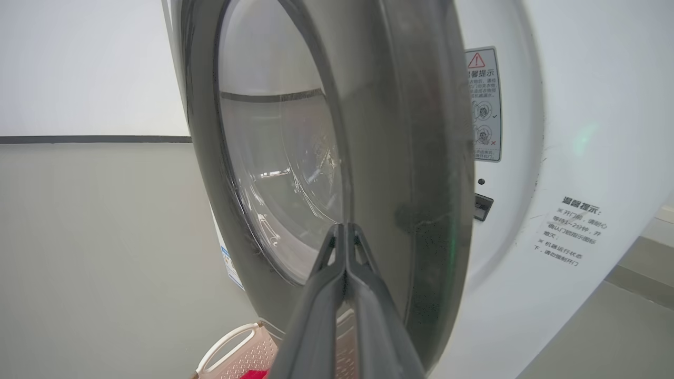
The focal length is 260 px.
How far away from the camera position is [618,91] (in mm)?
124
